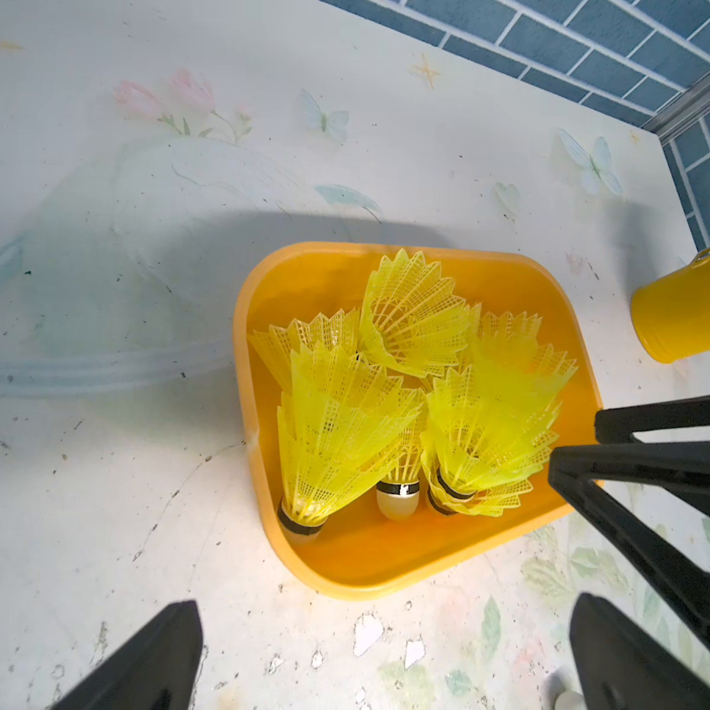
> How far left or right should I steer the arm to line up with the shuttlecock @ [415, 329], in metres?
About 0.018 m to the right, I think.
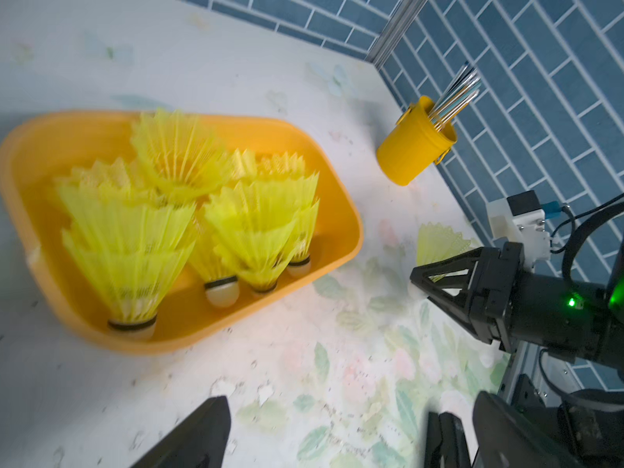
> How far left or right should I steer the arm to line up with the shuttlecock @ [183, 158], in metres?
About 0.135 m to the left, I think.
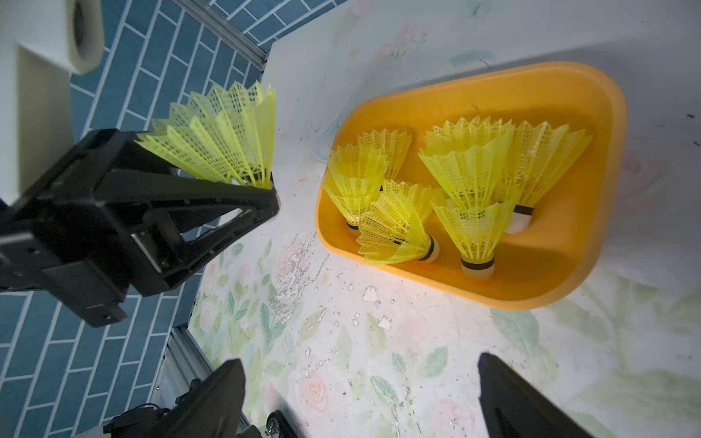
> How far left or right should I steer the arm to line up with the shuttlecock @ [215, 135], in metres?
About 0.075 m to the left, I think.
